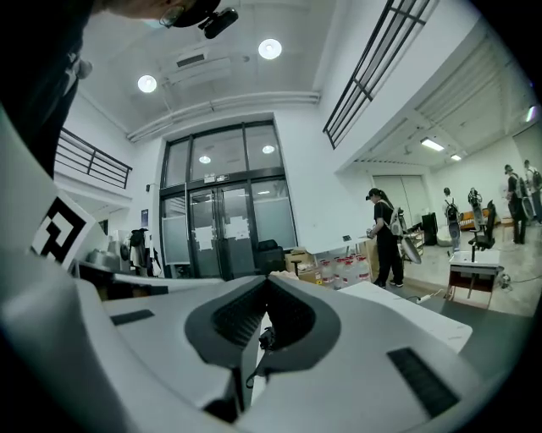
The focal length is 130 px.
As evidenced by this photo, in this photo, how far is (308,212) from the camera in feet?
9.115

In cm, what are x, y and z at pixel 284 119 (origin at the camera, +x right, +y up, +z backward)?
(37.4, 273.8, -317.4)

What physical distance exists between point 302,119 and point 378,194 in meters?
3.006

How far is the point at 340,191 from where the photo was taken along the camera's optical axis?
2.858 meters

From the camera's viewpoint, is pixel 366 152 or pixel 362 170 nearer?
pixel 366 152

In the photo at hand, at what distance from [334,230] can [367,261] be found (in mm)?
1022

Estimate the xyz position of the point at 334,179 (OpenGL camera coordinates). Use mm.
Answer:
(1569, 865, -2902)

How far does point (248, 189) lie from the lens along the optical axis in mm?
3078

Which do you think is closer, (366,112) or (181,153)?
(366,112)

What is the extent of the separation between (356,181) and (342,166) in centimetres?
69.5

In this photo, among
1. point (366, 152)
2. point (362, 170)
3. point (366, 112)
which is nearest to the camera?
point (366, 112)

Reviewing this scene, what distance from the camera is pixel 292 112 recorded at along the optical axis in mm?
3223

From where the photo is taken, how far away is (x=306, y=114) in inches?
126.22

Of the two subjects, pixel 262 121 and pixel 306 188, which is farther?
pixel 262 121

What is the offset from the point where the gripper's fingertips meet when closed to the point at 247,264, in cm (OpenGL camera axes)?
(-53.9, -110.5, -274.5)

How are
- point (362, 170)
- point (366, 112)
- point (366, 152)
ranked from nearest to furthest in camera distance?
point (366, 112)
point (366, 152)
point (362, 170)

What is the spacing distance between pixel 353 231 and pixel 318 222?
91.6cm

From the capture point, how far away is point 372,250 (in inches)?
96.28

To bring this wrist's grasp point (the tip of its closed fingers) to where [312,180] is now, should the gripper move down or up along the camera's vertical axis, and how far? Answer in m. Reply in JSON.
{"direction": "up", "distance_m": 0.865}

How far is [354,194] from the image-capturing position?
2855mm

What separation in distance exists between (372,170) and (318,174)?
5.787 ft

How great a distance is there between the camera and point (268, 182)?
124.38 inches

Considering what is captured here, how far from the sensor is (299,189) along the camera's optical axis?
2.865 metres

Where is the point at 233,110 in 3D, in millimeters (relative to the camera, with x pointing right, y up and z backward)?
(-1137, 3152, -3143)

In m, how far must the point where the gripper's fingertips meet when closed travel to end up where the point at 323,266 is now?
2.330

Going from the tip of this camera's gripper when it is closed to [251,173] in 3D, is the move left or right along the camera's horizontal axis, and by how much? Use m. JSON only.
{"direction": "left", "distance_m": 0.472}

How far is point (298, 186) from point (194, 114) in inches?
145.06
